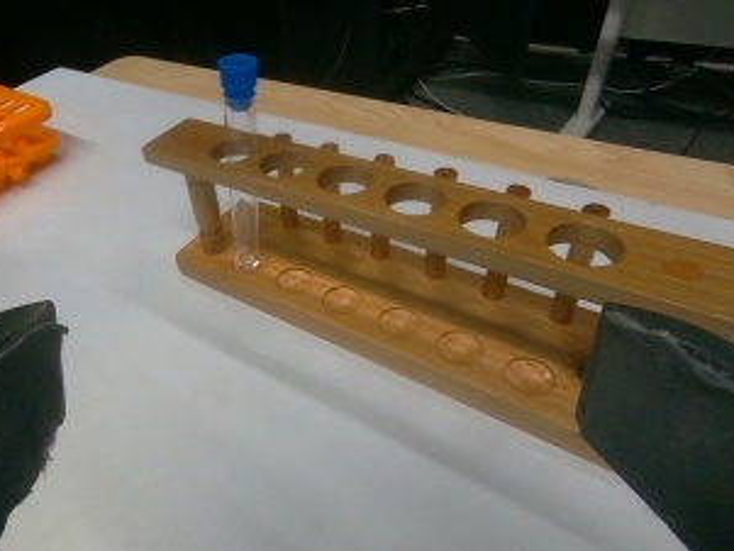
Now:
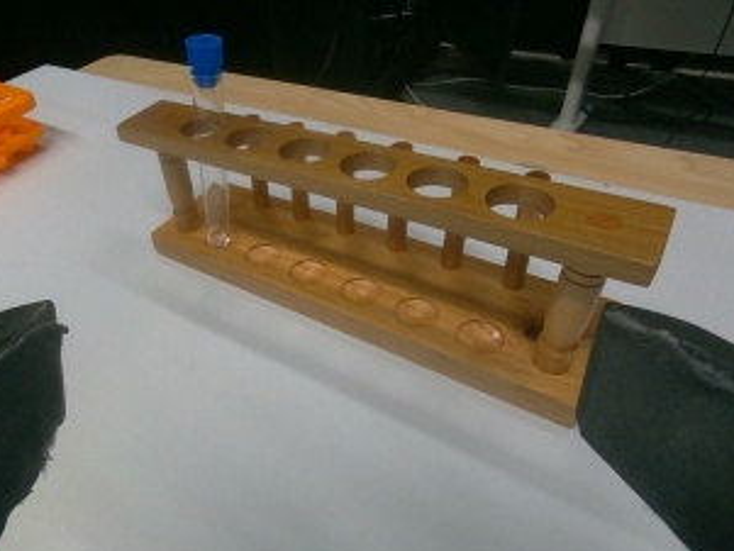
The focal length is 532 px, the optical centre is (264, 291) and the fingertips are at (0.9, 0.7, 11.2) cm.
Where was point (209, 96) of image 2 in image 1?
[241, 117]
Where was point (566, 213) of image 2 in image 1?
[638, 259]
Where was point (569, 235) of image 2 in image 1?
[644, 286]
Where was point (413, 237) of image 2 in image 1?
[453, 264]
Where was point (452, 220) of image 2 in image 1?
[508, 263]
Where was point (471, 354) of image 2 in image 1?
[521, 396]
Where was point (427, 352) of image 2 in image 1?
[474, 392]
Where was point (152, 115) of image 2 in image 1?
[179, 136]
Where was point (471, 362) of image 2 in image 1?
[522, 405]
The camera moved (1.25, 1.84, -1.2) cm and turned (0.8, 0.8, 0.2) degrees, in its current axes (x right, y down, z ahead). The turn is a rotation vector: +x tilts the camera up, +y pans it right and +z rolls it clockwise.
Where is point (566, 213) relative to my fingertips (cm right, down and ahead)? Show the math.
In image 1: (638, 259)
Lens distortion: small
Corrected for the turn = (638, 259) rotated by (-0.8, -0.8, -0.2) degrees = (627, 265)
Disparity in x = 627 - 566 = 61 px
Pixels from centre = 627 - 264 = 363 px
Depth = (focal length × move right - pixels from centre × move ahead) / disparity = (532 × 1.25 - 363 × (-1.2)) / 61 = (665 - (-435.6)) / 61 = 1100.6 / 61 = 18.0 cm
Right of the camera = (x - centre x) × depth / focal length = (566 - 264) × 18.0 / 532 = 10.2 cm
Down from the camera = (y - centre y) × depth / focal length = (213 - 291) × 18.0 / 532 = -2.6 cm
Offset = (right, down, depth) - fingertips = (10.2, -2.6, 18.0) - (0.9, 0.7, 11.2) = (9.3, -3.3, 6.8) cm
Between the fingers? no
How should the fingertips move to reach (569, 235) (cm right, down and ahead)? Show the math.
In image 1: (644, 286)
Lens distortion: small
Corrected for the turn = (644, 286) rotated by (-0.8, -0.8, -0.2) degrees = (633, 292)
Disparity in x = 633 - 569 = 64 px
Pixels from centre = 633 - 264 = 369 px
Depth = (focal length × move right - pixels from centre × move ahead) / disparity = (532 × 1.25 - 369 × (-1.2)) / 64 = (665 - (-442.8)) / 64 = 1107.8 / 64 = 17.3 cm
Right of the camera = (x - centre x) × depth / focal length = (569 - 264) × 17.3 / 532 = 9.9 cm
Down from the camera = (y - centre y) × depth / focal length = (235 - 291) × 17.3 / 532 = -1.8 cm
Offset = (right, down, depth) - fingertips = (9.9, -1.8, 17.3) - (0.9, 0.7, 11.2) = (9.0, -2.5, 6.1) cm
Between the fingers? no
